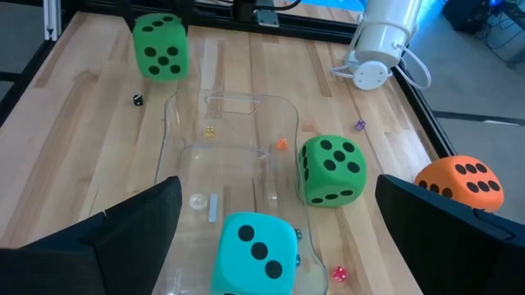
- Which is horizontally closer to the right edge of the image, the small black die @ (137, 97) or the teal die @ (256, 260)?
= the teal die
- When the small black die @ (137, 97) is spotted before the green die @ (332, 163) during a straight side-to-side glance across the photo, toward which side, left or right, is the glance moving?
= right
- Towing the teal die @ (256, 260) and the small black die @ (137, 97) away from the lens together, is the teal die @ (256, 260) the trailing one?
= yes
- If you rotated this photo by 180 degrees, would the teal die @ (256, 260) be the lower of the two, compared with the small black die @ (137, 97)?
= no
